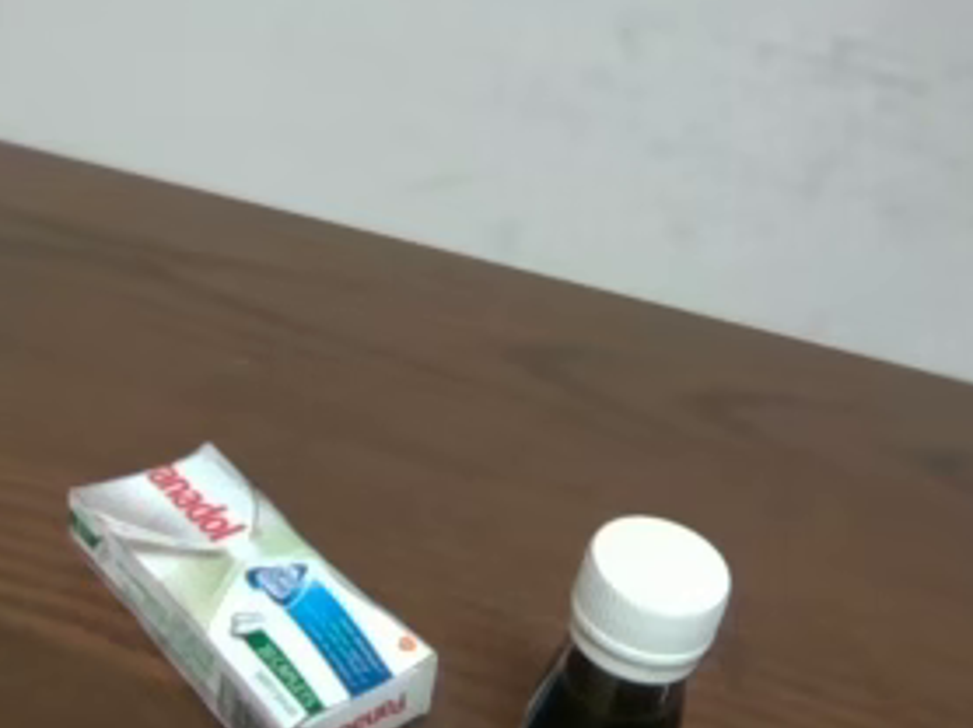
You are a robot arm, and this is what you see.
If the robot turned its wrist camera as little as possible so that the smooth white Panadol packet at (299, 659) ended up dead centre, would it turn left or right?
Left.
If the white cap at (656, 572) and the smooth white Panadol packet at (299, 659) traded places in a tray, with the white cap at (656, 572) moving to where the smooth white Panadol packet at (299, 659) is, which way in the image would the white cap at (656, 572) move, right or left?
Left.
